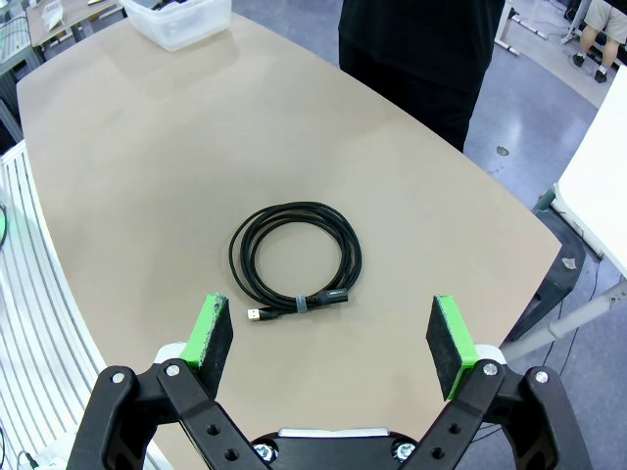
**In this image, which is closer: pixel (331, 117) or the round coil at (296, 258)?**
the round coil at (296, 258)

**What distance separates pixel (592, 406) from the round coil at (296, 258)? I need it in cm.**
approximately 161.5 cm

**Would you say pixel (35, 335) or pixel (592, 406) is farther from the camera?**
pixel (592, 406)

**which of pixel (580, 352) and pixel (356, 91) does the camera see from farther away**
pixel (580, 352)

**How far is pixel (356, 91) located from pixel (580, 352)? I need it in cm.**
approximately 152.3 cm

